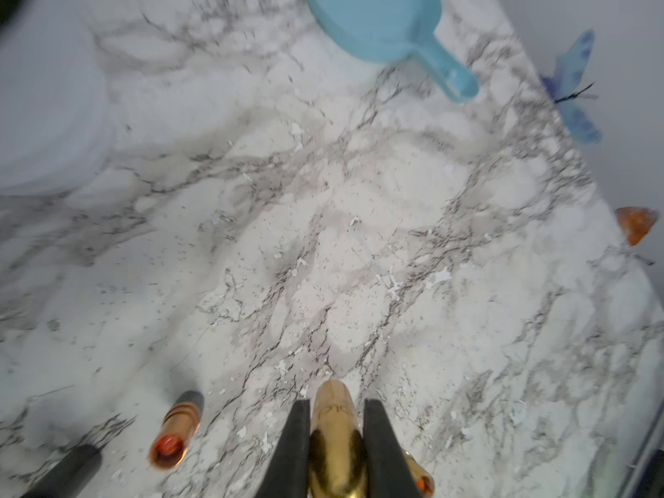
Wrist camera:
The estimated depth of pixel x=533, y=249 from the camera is 337 millimetres.
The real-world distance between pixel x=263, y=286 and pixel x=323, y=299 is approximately 51 millimetres.
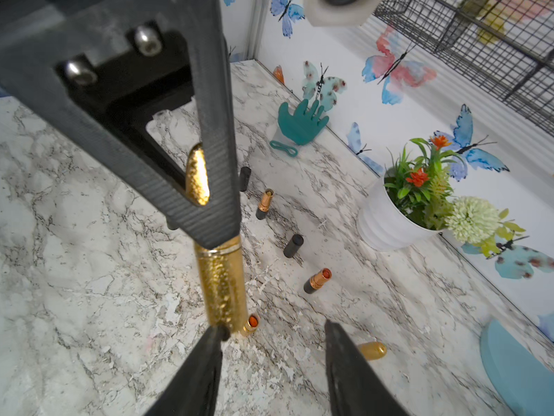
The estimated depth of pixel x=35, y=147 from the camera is 365 millimetres.
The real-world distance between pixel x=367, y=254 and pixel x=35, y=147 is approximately 606 millimetres.
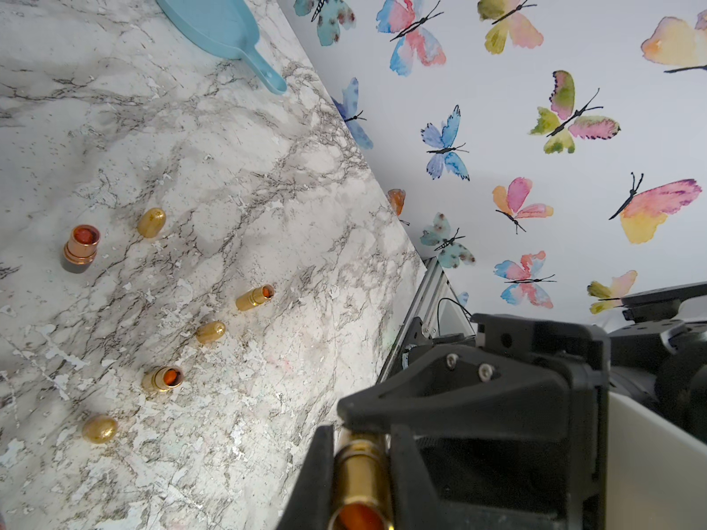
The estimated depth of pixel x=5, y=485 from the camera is 202 millimetres.
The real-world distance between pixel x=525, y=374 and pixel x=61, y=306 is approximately 335 millimetres.
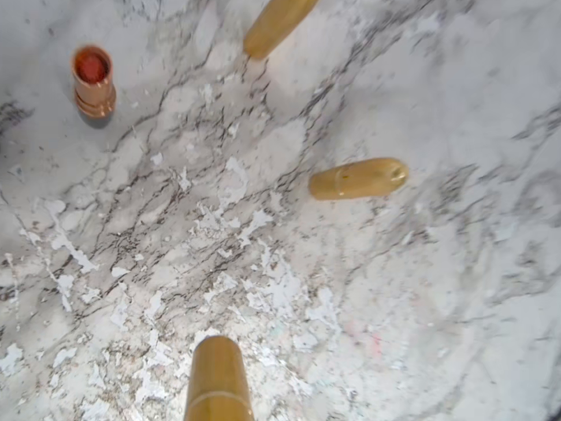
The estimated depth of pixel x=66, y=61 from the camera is 200 millimetres.
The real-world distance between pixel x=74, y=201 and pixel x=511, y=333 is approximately 337 millimetres.
